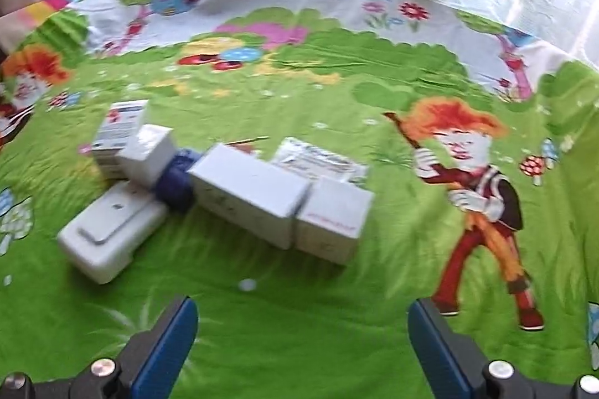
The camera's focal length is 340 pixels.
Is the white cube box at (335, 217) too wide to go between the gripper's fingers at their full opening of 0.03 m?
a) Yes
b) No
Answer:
a
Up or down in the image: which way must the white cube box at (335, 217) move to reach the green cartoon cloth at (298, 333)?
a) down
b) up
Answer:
a
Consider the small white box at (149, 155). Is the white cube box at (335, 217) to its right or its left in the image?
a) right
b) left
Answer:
a
